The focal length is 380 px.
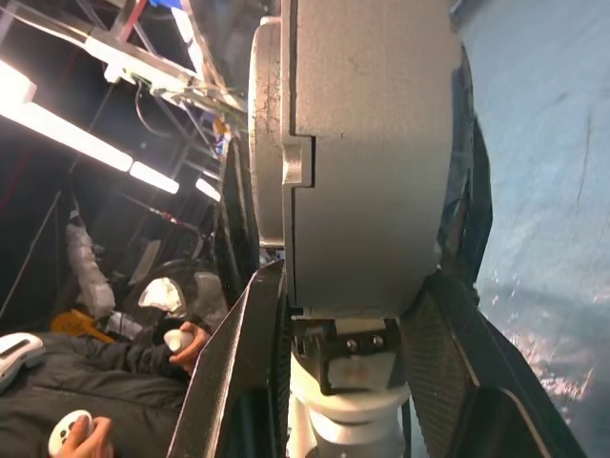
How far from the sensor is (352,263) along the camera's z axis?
0.07 m

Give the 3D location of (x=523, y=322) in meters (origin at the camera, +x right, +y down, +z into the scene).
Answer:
(0.122, 0.051, 0.204)

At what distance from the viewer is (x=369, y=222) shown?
6.8cm

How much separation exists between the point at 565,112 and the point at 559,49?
0.272 ft

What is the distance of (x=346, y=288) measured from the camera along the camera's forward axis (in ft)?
0.26

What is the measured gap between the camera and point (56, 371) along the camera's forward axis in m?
0.88

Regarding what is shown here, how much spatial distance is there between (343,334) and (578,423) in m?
0.11

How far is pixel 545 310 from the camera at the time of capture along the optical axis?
194 millimetres

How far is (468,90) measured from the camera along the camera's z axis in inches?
2.78

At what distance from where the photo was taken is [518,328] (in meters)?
0.21

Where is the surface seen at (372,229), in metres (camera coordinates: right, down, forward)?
(0.013, 0.000, 0.069)

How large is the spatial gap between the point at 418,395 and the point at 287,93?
66mm

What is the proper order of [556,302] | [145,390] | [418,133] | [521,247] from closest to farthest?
1. [418,133]
2. [556,302]
3. [521,247]
4. [145,390]

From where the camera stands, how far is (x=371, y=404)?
0.14m

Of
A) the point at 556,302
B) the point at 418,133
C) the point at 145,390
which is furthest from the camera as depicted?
the point at 145,390

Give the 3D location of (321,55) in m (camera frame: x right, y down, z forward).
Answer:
(0.004, -0.030, 0.065)

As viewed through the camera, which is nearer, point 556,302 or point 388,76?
point 388,76

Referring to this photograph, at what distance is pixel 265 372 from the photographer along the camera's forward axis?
0.203 feet

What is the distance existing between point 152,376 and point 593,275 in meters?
0.94

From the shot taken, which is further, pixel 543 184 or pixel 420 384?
pixel 543 184
